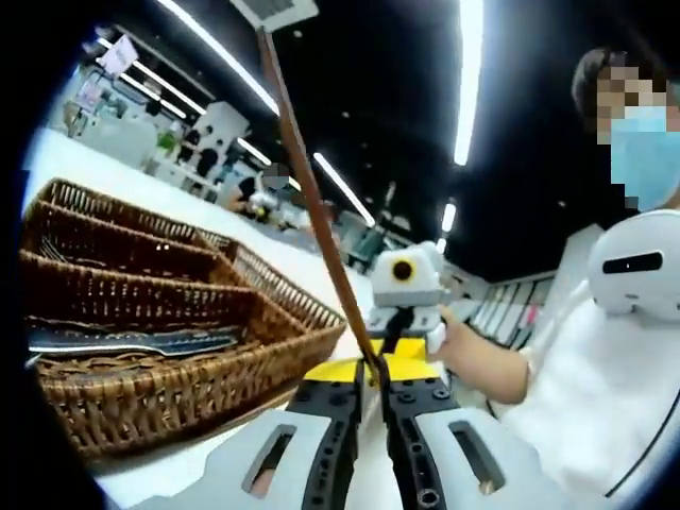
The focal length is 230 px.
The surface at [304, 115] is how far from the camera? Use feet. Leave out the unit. 10.3
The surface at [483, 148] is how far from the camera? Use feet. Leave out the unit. 7.1
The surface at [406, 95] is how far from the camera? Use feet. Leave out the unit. 6.7
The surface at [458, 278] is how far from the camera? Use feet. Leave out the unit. 16.6
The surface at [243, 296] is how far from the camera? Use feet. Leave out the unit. 0.6
